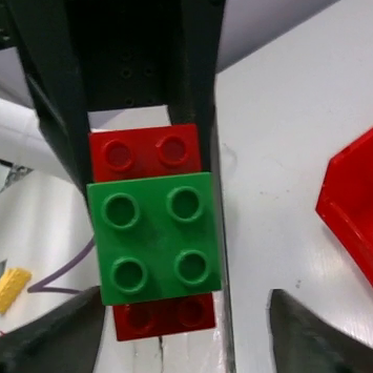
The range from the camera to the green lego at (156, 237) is 10.8 centimeters.
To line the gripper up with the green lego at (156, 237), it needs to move 0.6 centimeters left.
